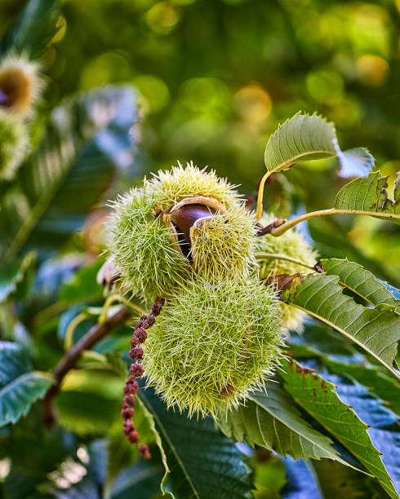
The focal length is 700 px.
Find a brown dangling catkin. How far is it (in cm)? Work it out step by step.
Pixel: (137, 373)
Edges: (139, 453), (158, 297)
Size in the image = √((158 - 139)² + (453 - 297)²) = 157 px
Physical size ≈ 5.7 cm
Depth = focal length · physical size / size in the image = 700 · 5.7 / 157 = 25.4 cm
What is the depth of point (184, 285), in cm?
30.2
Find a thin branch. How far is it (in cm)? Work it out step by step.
Pixel: (77, 355)
Edges: (43, 417), (121, 306)
Size in the image = √((121 - 43)² + (417 - 306)²) = 136 px
Physical size ≈ 7.3 cm
Depth = focal length · physical size / size in the image = 700 · 7.3 / 136 = 37.6 cm
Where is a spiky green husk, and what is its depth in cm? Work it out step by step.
Pixel: (213, 344)
Edges: (159, 393), (270, 290)
Size in the image = √((270 - 159)² + (393 - 290)²) = 151 px
Physical size ≈ 6.1 cm
Depth = focal length · physical size / size in the image = 700 · 6.1 / 151 = 28.3 cm
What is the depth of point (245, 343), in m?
0.286
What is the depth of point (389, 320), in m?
0.293
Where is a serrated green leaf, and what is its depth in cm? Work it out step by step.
Pixel: (276, 426)
Edges: (232, 410), (344, 462)
Size in the image = √((344 - 232)² + (462 - 410)²) = 123 px
Physical size ≈ 5.5 cm
Depth = focal length · physical size / size in the image = 700 · 5.5 / 123 = 31.3 cm
